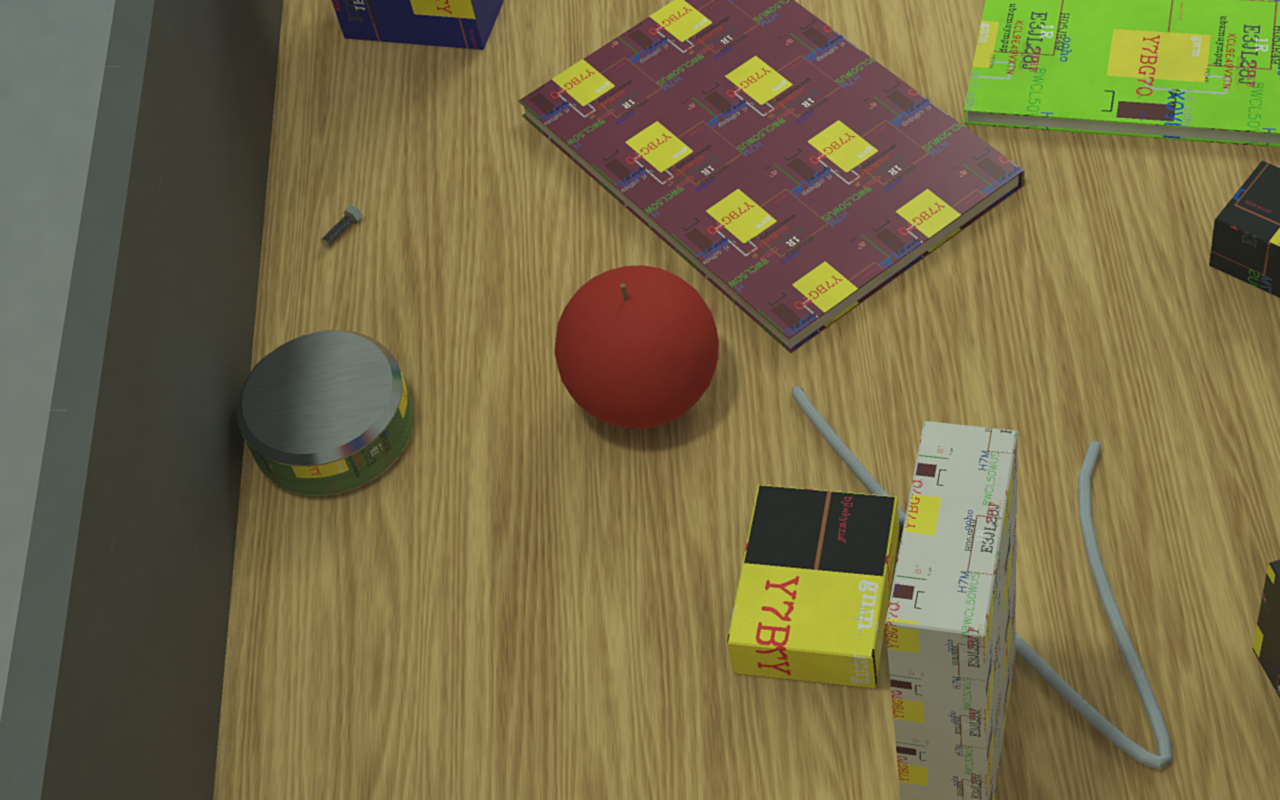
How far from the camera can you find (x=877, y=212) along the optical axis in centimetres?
109.6

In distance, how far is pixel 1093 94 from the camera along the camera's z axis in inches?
44.37

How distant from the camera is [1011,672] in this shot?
0.927m

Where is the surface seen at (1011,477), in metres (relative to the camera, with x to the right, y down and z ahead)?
(0.142, 0.030, 0.797)

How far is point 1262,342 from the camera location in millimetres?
1028

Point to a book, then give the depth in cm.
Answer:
(771, 156), 113.0 cm

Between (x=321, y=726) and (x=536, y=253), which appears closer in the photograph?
(x=321, y=726)

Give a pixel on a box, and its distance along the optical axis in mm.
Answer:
(954, 613), 758 mm

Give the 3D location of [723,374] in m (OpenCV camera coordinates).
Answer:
(0.042, -0.013, 1.062)

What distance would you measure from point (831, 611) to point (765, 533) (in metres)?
0.052

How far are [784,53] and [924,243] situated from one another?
0.160 metres

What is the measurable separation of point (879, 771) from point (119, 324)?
1.261ft

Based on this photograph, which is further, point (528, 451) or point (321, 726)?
point (528, 451)

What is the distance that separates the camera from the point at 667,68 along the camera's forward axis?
1181mm

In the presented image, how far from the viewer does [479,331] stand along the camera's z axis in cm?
110.1

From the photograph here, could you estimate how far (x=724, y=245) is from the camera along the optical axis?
3.598 feet

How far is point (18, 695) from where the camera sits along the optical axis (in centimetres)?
78.4

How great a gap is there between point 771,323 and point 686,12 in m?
0.238

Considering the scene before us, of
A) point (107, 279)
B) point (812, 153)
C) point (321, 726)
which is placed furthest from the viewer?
point (812, 153)
